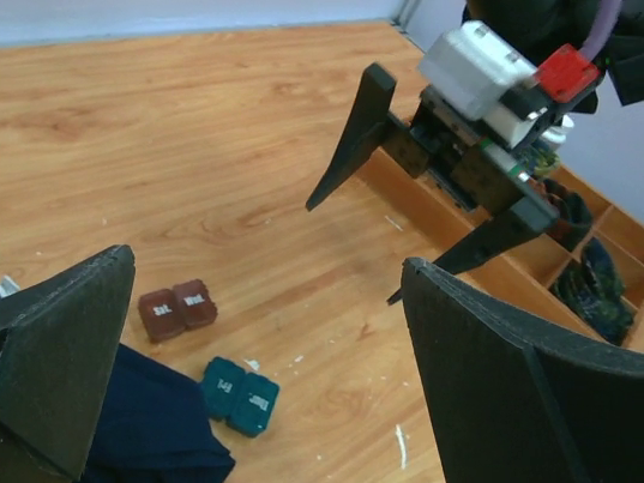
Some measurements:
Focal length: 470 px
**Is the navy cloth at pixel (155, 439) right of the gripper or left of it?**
Confirmed: left.

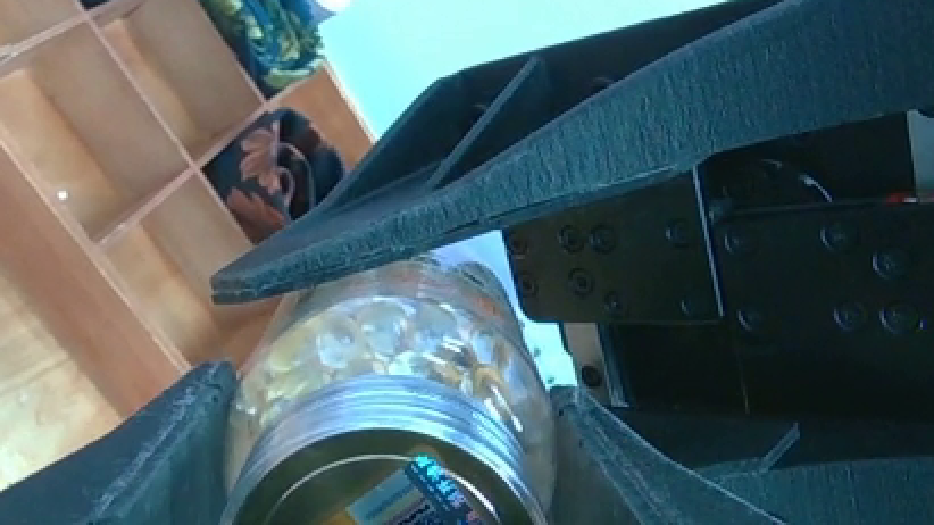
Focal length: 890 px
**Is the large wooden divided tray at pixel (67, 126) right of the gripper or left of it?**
Confirmed: left.

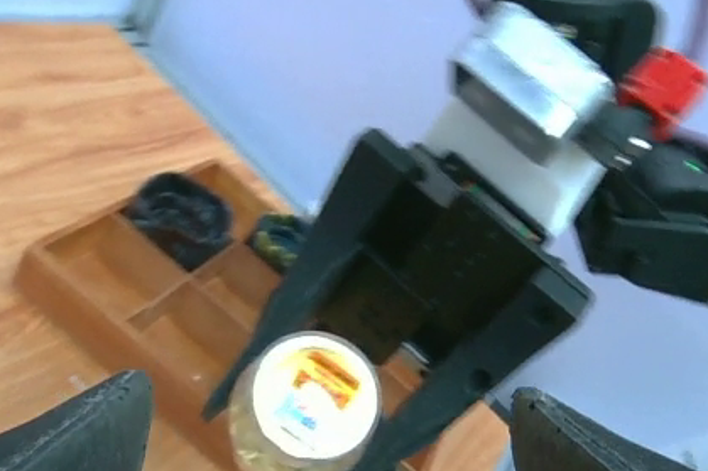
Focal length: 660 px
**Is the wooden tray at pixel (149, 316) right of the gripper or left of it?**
Confirmed: left.

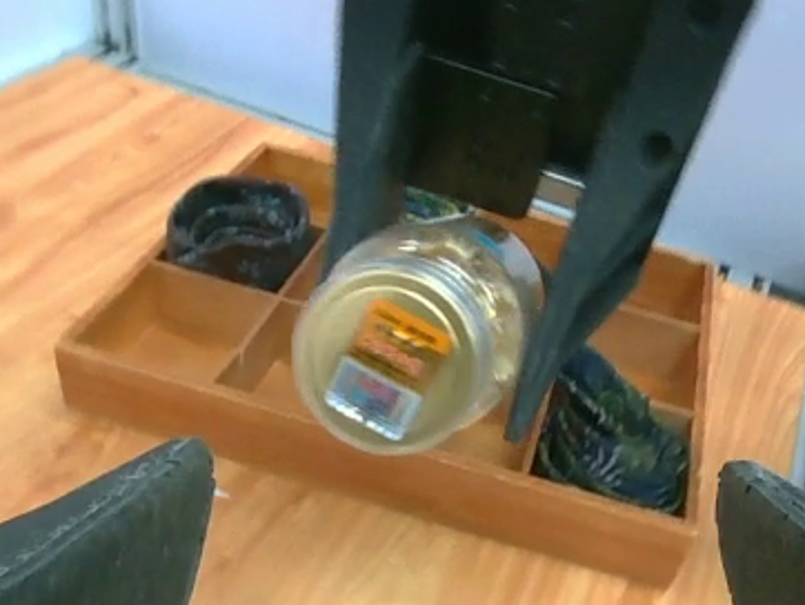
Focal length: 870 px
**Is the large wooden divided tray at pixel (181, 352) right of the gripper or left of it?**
Confirmed: left.

